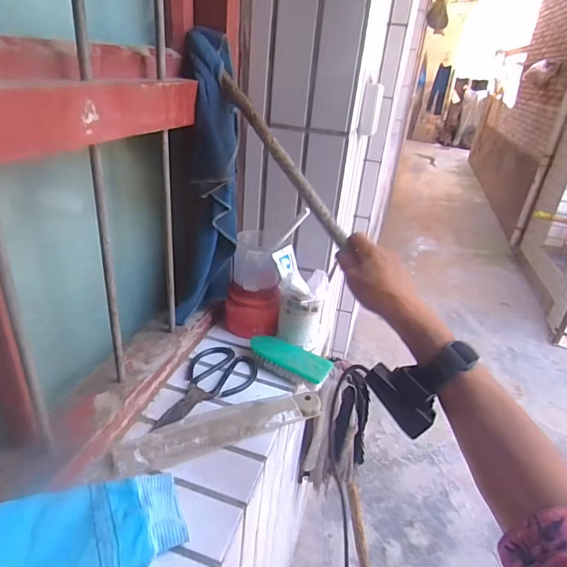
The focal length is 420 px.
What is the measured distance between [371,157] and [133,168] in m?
1.304

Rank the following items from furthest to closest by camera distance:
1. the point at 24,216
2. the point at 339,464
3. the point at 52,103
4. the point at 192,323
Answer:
the point at 339,464 → the point at 192,323 → the point at 24,216 → the point at 52,103

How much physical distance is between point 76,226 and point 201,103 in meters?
0.232

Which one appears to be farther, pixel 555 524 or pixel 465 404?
pixel 465 404

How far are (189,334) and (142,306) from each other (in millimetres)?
92

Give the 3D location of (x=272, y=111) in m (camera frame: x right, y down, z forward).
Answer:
(-0.018, -0.278, 0.684)

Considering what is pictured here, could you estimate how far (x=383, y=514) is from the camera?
5.956 feet

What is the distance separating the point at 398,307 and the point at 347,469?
0.743 metres

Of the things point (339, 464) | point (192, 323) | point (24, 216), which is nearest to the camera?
point (24, 216)

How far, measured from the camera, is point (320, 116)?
66.7cm

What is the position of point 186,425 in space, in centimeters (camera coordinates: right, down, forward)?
(-12.6, 18.4, 54.7)

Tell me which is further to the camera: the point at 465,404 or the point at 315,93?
the point at 315,93

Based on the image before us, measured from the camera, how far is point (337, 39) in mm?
616

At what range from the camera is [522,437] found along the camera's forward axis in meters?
0.327

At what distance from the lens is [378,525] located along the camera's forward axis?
1.794 meters

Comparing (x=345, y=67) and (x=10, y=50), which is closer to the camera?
(x=10, y=50)

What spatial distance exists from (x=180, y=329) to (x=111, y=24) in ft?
1.442

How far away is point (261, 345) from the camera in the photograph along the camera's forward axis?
700 millimetres

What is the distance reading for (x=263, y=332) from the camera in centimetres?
74.6

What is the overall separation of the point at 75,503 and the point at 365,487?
179.0 centimetres

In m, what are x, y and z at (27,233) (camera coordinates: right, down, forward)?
(-0.307, -0.060, 0.509)

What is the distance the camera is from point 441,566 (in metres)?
1.650

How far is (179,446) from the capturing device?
1.720ft
